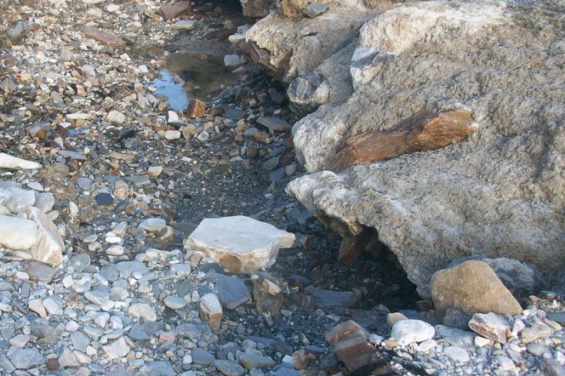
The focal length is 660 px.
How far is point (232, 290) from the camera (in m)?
3.676
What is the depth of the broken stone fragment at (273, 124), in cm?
563.3
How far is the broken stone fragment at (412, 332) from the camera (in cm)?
254.3
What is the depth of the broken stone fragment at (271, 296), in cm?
364.3
